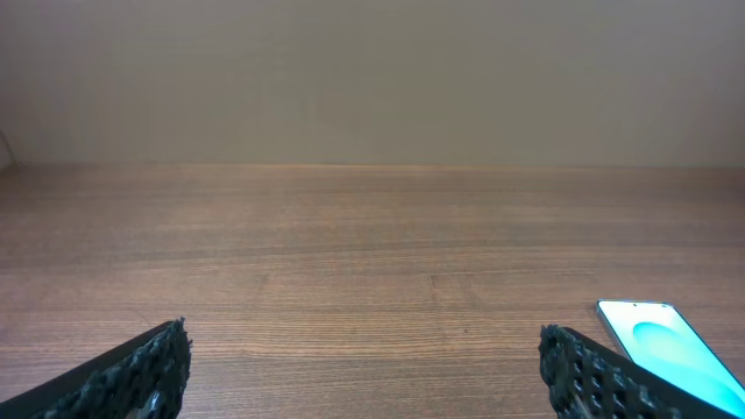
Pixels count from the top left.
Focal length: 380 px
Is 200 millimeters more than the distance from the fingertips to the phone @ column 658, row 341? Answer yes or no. No.
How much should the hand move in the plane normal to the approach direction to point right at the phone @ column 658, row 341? Right: 237 millimeters / down: 161 millimeters.
